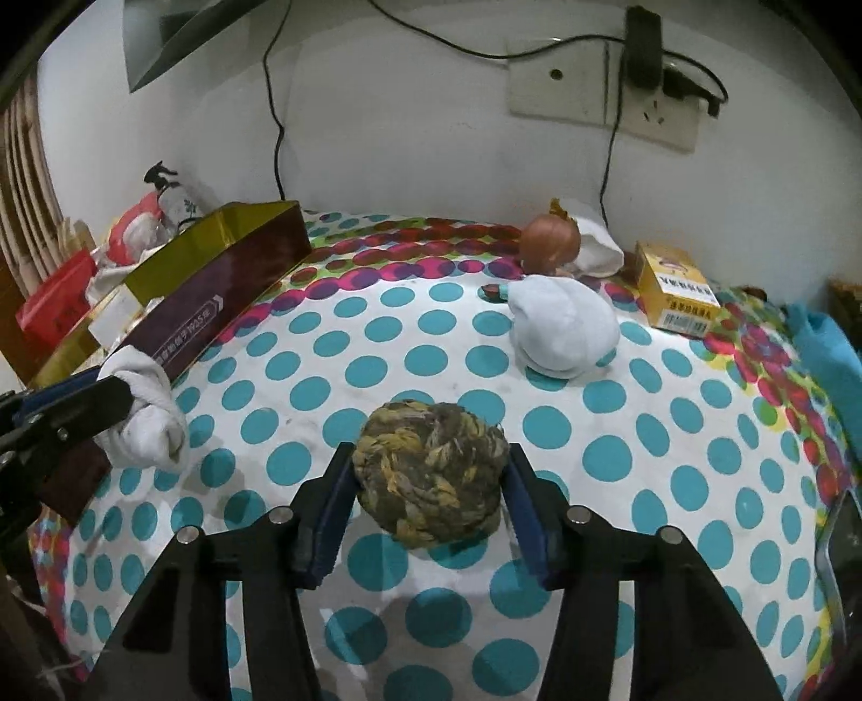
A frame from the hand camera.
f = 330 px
**If fog creeps into the image from the top edge, which of the pale blue sock ball at column 563, row 335 or the camo-coloured sock ball at column 429, row 480 is swallowed first?
(a) the camo-coloured sock ball (b) the pale blue sock ball**
(b)

**Moving straight from the camera at a steady speed, which of the brown round-headed figurine or the camo-coloured sock ball at column 429, row 480 would be reached sooner?
(a) the camo-coloured sock ball (b) the brown round-headed figurine**
(a)

